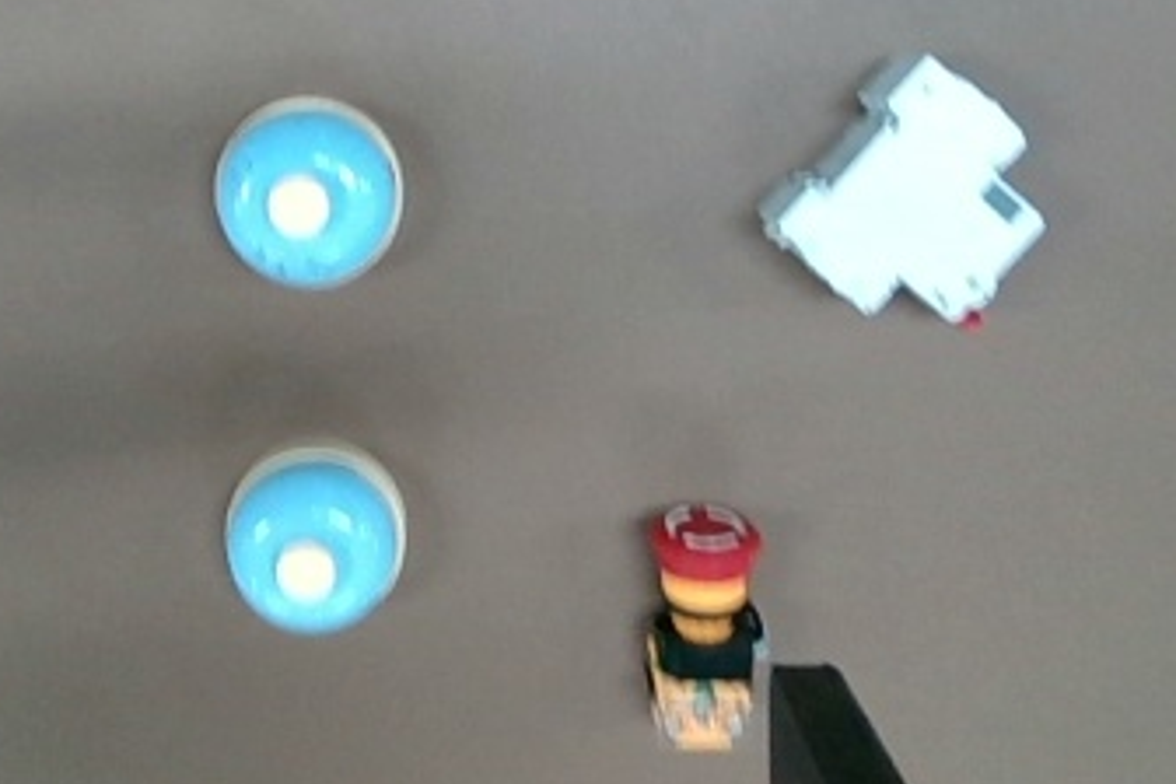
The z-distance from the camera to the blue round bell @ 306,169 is 43.5cm.
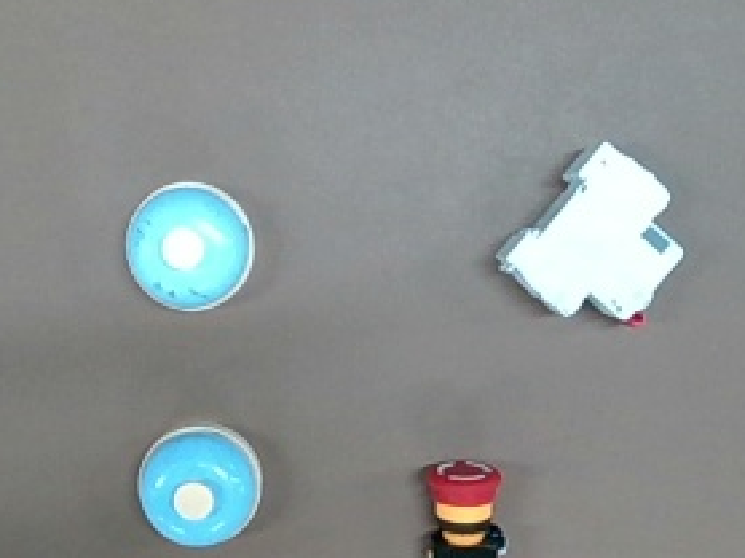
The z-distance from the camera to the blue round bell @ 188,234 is 49.1cm.
